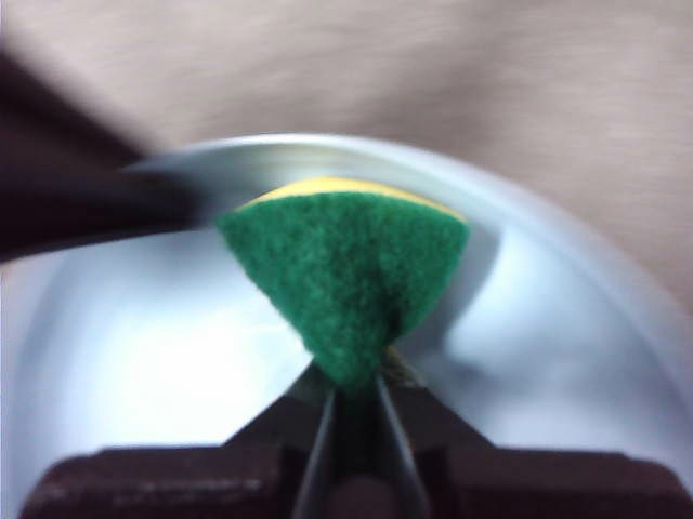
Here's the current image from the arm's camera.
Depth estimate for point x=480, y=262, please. 7.6 in
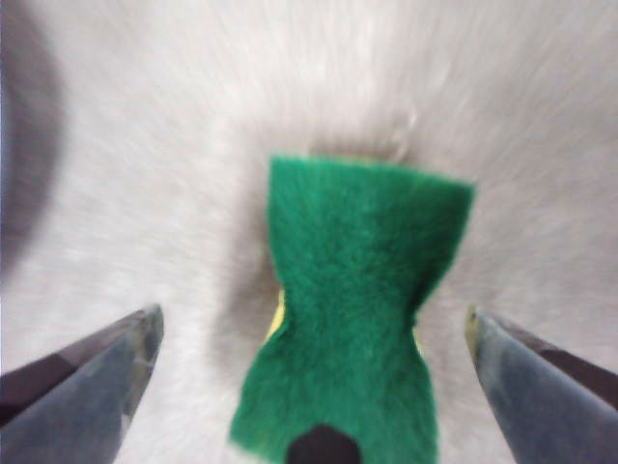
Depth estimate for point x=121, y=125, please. 7.1 in
